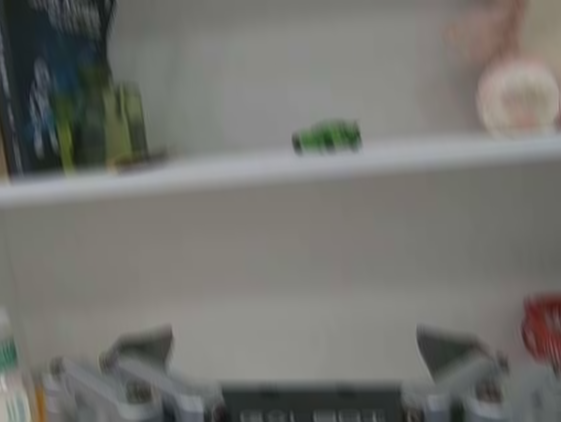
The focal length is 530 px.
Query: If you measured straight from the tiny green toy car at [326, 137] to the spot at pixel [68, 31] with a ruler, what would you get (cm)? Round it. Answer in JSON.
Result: {"estimate_cm": 34}
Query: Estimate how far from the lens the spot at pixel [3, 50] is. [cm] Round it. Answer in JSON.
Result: {"estimate_cm": 52}
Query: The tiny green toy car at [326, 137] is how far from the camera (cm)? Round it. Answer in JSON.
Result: {"estimate_cm": 53}
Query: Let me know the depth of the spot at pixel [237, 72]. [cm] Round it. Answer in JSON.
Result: {"estimate_cm": 69}
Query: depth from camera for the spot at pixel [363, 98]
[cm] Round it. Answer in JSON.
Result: {"estimate_cm": 68}
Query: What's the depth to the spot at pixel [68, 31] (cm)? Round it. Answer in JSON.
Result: {"estimate_cm": 61}
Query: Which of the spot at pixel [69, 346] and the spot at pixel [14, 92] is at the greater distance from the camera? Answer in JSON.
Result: {"estimate": "spot at pixel [69, 346]"}
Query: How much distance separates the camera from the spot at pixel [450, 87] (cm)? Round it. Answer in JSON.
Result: {"estimate_cm": 67}
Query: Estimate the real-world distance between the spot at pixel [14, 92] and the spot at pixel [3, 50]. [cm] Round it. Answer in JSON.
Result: {"estimate_cm": 4}
